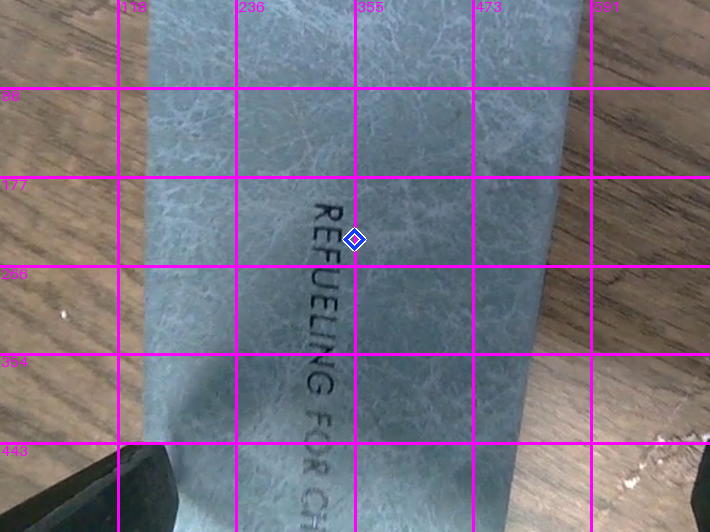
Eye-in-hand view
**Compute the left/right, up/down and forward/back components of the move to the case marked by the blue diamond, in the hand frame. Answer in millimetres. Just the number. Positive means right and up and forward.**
[-12, 38, 9]

